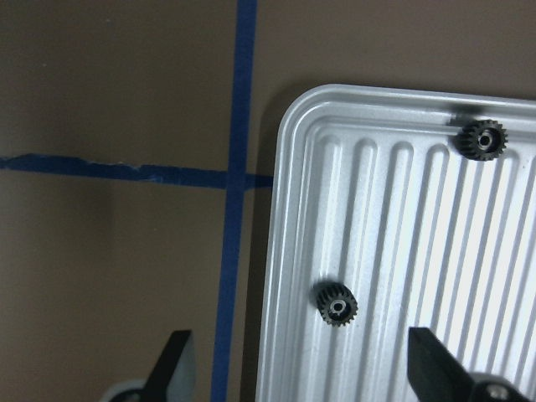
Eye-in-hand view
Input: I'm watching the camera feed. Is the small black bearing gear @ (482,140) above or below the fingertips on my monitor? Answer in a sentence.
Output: The small black bearing gear @ (482,140) appears above the fingertips in the image.
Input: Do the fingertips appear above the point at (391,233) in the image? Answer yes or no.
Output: No.
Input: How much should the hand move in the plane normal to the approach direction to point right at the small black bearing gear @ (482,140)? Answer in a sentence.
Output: Aligning the claw with the small black bearing gear @ (482,140) in the gripper frame takes 4.0 inches to the right and 3.3 inches up.
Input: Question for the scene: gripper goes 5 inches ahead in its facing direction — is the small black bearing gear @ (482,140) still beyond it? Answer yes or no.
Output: no
